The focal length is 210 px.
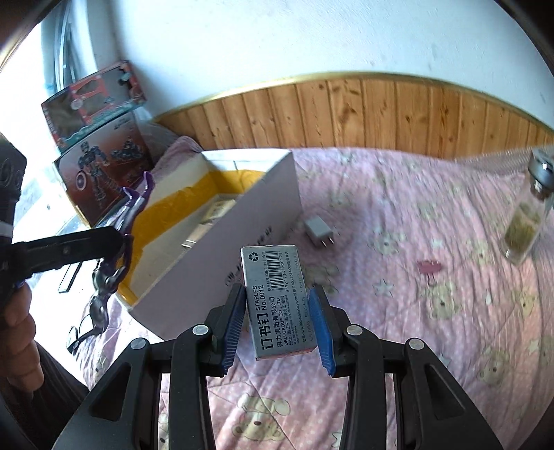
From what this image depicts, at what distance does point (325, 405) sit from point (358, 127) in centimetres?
61.0

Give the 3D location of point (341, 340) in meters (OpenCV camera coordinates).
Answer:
(0.025, 0.042, 0.074)

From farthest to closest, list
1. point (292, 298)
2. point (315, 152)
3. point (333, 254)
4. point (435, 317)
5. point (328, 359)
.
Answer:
point (315, 152) → point (333, 254) → point (435, 317) → point (292, 298) → point (328, 359)

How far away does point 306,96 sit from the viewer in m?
0.50

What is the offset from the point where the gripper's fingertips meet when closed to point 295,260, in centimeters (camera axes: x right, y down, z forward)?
(1.1, -2.0, 0.8)

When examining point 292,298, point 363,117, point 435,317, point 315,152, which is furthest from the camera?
point 315,152

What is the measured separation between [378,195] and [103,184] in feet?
3.11

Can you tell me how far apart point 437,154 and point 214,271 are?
2.028ft

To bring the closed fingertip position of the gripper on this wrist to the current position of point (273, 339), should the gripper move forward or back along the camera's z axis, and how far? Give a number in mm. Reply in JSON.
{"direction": "back", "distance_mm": 24}

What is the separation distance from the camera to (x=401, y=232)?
0.30m

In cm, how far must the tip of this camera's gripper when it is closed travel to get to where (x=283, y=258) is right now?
2.3

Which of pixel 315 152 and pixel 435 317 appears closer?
pixel 435 317

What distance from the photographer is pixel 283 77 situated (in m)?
0.49

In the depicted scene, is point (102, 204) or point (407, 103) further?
point (102, 204)

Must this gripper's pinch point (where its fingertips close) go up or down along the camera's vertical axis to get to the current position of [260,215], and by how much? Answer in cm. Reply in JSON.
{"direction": "up", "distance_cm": 6.1}

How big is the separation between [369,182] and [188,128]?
2.380 feet

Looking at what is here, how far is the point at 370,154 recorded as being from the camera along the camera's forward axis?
0.50 m

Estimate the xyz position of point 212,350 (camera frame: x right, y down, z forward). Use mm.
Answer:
(-25, 44, 71)

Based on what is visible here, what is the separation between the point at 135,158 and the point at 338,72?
2.870 feet

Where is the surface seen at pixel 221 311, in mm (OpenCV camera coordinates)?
(-26, 36, 94)

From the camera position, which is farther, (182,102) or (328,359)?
(182,102)

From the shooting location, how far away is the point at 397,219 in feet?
1.05

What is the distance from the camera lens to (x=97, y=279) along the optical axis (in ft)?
0.31

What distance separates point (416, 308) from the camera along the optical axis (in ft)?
0.68

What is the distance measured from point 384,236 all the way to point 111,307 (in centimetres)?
50.7

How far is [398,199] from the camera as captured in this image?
1.185 ft

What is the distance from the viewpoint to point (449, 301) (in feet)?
0.64
